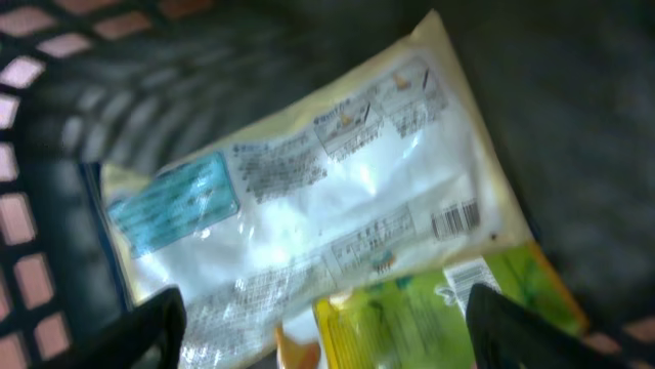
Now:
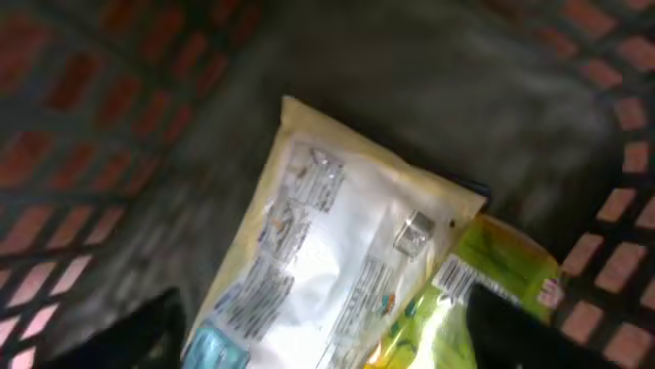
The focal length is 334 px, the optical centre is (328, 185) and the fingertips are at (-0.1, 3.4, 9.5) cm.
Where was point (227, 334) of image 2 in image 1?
[232, 177]
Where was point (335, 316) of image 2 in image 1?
[341, 233]
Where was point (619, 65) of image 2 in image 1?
out of view
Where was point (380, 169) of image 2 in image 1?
[472, 136]
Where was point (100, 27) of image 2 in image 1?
out of view
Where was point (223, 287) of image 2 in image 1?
[251, 138]
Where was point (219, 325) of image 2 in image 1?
[229, 165]
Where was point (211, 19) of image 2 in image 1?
out of view
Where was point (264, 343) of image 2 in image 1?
[261, 208]
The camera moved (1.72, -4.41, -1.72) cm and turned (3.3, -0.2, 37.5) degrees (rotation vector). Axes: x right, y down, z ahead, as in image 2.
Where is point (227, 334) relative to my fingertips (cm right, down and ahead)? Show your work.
In image 1: (232, 177)
Lens distortion: small
Corrected for the turn = (232, 177) rotated by (-3.3, 0.2, -37.5) degrees = (254, 255)
Parallax in y = 255 - 334 = -79 px
Pixels from centre = 255 - 185 = 70 px
Depth = (focal length · move down - pixels from centre · move ahead) / parallax = (334 · (-4.41) - 70 · (-1.72)) / (-79) = (-1472.94 - (-120.4)) / (-79) = -1352.54 / (-79) = 17.1 cm
Right of the camera = (x - centre x) · depth / focal length = (227 - 328) · 17.1 / 334 = -5.2 cm
Down from the camera = (y - centre y) · depth / focal length = (334 - 185) · 17.1 / 334 = 7.6 cm
From the fingertips = (right, down, depth) - fingertips = (-5.2, 7.6, 17.1) - (-0.1, 3.4, 9.5) = (-5.1, 4.2, 7.6) cm
Between the fingers? no
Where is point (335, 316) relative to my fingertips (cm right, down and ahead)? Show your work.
In image 1: (341, 233)
Lens distortion: small
Corrected for the turn = (341, 233) rotated by (-3.3, 0.2, -37.5) degrees = (375, 233)
Parallax in y = 233 - 316 = -83 px
Pixels from centre = 233 - 185 = 48 px
Depth = (focal length · move down - pixels from centre · move ahead) / parallax = (334 · (-4.41) - 48 · (-1.72)) / (-83) = (-1472.94 - (-82.56)) / (-83) = -1390.38 / (-83) = 16.8 cm
Right of the camera = (x - centre x) · depth / focal length = (335 - 328) · 16.8 / 334 = 0.4 cm
Down from the camera = (y - centre y) · depth / focal length = (316 - 185) · 16.8 / 334 = 6.6 cm
From the fingertips = (right, down, depth) - fingertips = (0.4, 6.6, 16.8) - (-0.1, 3.4, 9.5) = (0.5, 3.2, 7.3) cm
Between the fingers? no
